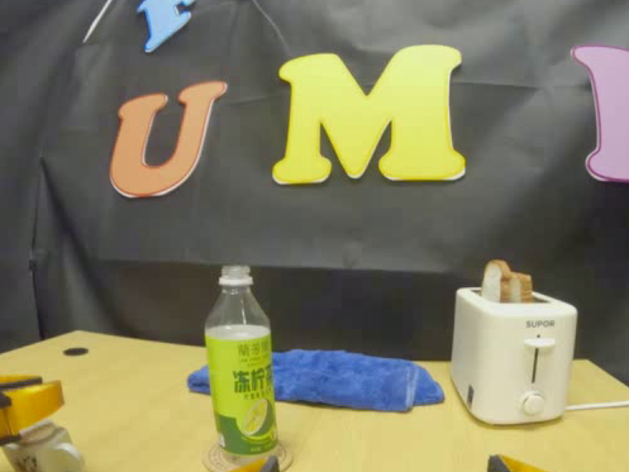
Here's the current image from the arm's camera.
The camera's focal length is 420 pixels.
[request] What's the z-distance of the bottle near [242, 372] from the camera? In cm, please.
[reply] It's about 33.4 centimeters away.
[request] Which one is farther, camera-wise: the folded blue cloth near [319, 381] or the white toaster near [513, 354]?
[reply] The folded blue cloth lies farther out.
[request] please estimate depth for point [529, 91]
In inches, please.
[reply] The depth is 24.1 inches.
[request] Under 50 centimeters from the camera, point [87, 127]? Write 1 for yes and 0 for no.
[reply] 0
